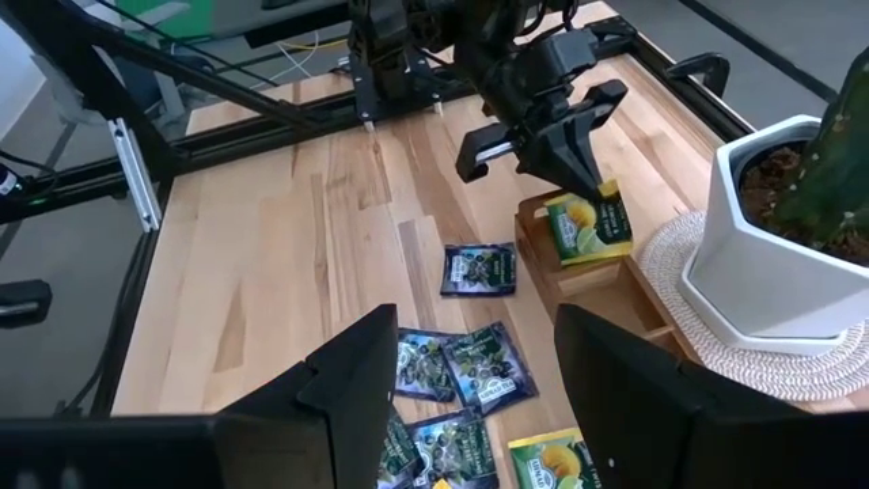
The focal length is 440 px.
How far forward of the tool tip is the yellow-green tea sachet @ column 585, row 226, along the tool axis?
293 mm

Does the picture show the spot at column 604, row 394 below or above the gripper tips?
below

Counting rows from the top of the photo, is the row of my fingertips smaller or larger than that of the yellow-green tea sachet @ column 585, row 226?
larger

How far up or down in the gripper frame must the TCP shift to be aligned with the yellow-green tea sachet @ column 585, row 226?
69 mm down

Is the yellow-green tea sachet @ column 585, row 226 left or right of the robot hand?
right

